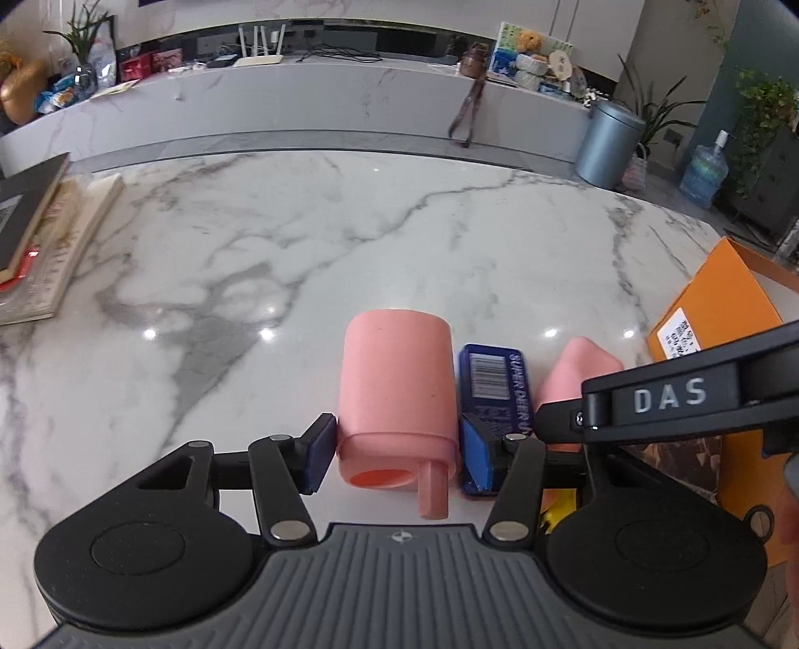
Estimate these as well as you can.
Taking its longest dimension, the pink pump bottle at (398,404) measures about 8 cm.
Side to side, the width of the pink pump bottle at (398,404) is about 5 cm.
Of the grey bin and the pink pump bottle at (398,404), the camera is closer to the pink pump bottle.
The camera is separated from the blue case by 20 cm.
